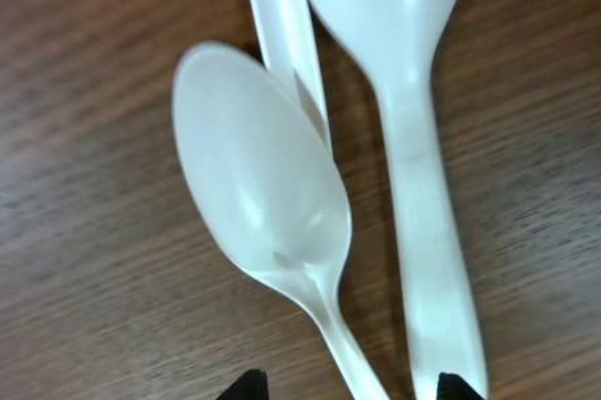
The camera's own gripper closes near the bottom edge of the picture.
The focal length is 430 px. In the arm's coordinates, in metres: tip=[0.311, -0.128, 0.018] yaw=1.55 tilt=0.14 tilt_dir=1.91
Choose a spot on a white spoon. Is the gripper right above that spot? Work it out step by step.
White spoon: at (266, 183)
Going straight down, the gripper lands at: (338, 324)
Offset right in the picture ≈ -0.017 m
Offset up in the picture ≈ 0.041 m
Picture right, in the arm's axes = (cos(yaw), sin(yaw)) = (cos(1.55), sin(1.55)) = (0.021, 1.000)
Picture up, in the arm's axes = (-sin(yaw), cos(yaw)) = (-1.000, 0.021)
Move = offset right · picture right + offset up · picture up = -0.017 · (0.021, 1.000) + 0.041 · (-1.000, 0.021) = (-0.041, -0.016) m
New position = tip + move = (0.311, -0.128) + (-0.041, -0.016) = (0.270, -0.144) m
Distance to move = √((-0.041)² + (-0.016)²) = 0.044 m
Lined up (within 0.02 m)? 0.044 ≥ 0.02, so no
